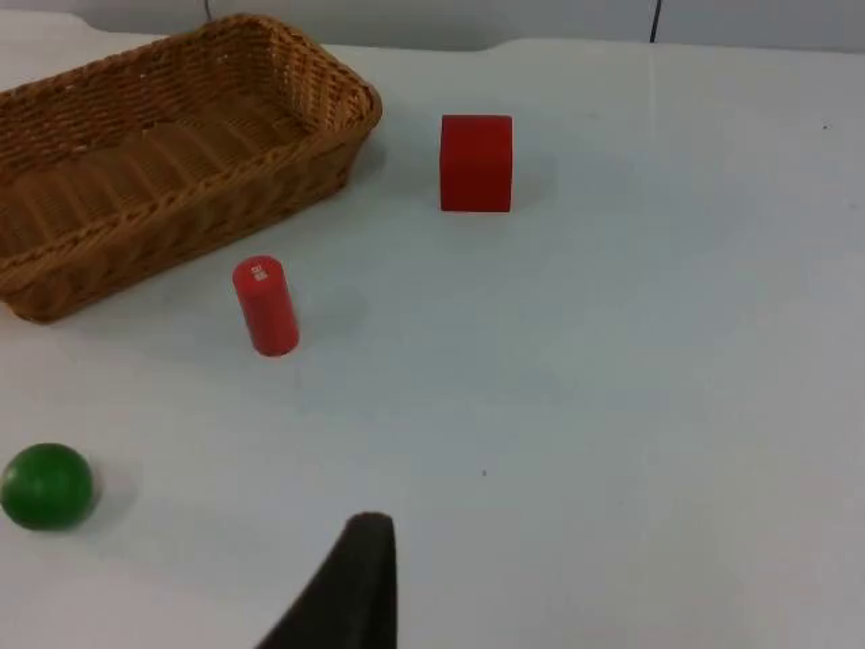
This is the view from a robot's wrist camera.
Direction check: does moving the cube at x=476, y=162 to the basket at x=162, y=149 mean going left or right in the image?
left
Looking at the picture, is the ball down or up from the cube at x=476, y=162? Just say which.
down
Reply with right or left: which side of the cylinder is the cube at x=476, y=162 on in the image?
right
